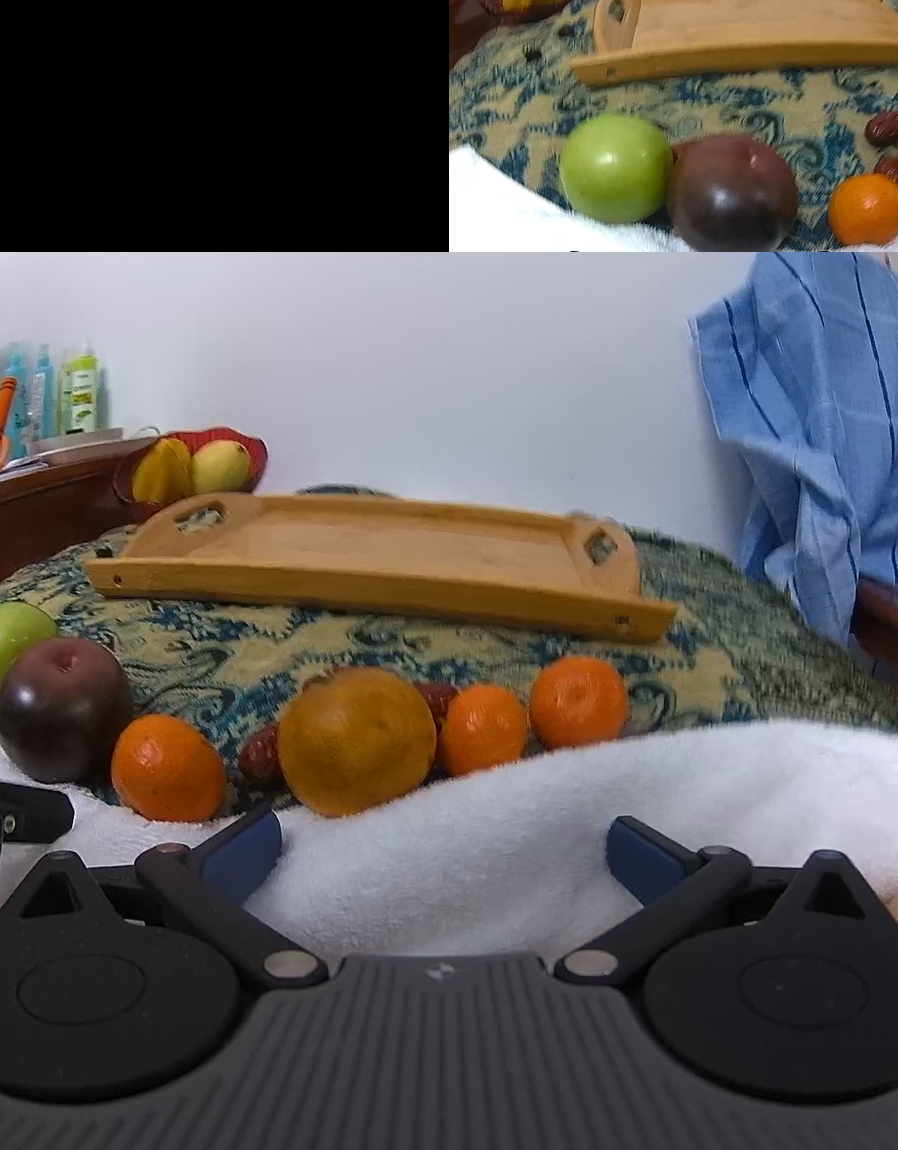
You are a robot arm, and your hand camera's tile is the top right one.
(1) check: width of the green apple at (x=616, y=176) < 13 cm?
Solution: Yes
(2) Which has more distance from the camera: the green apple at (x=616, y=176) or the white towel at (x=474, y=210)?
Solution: The white towel
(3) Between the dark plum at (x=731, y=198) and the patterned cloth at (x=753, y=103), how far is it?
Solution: 12.7 cm
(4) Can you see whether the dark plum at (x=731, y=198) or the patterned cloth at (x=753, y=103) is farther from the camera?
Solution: The patterned cloth
